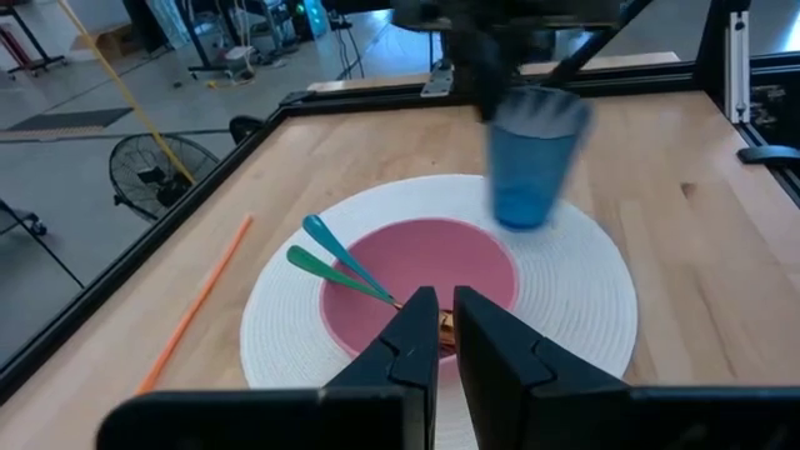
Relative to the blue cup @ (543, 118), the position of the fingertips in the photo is lower.
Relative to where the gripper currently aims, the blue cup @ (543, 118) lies 0.11 metres right and 0.03 metres up.
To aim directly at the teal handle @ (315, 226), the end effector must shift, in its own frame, down.
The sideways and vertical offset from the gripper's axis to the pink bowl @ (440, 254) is 0.02 metres right and 0.09 metres down.
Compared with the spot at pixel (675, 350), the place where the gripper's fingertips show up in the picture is higher.
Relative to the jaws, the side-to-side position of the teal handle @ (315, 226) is 0.08 metres left.
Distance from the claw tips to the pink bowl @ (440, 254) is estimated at 0.25 metres.
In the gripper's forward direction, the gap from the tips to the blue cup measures 0.26 metres.
